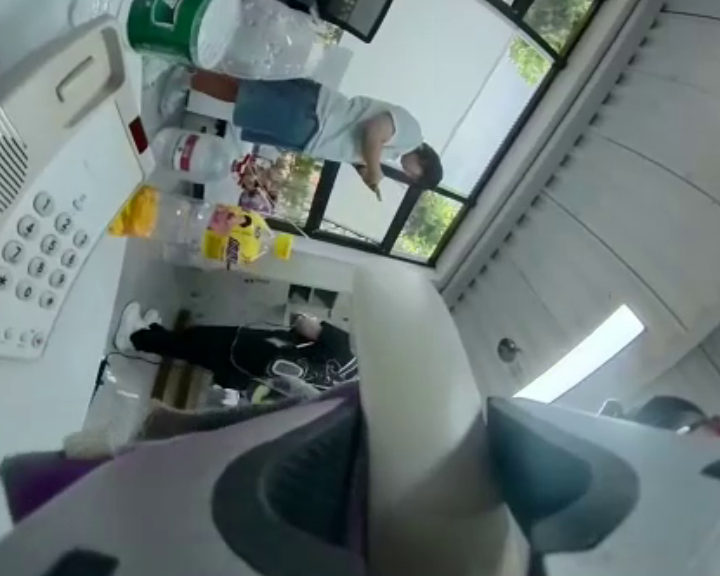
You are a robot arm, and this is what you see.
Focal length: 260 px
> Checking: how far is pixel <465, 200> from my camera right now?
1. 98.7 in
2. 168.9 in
1. 98.7 in
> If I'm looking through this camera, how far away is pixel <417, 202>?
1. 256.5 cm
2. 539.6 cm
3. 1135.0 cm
1. 256.5 cm
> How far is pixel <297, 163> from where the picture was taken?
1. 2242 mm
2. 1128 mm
1. 2242 mm
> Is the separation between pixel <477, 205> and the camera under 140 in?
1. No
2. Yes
2. Yes
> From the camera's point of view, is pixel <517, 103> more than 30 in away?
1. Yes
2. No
1. Yes
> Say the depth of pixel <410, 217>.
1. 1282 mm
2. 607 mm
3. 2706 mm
3. 2706 mm
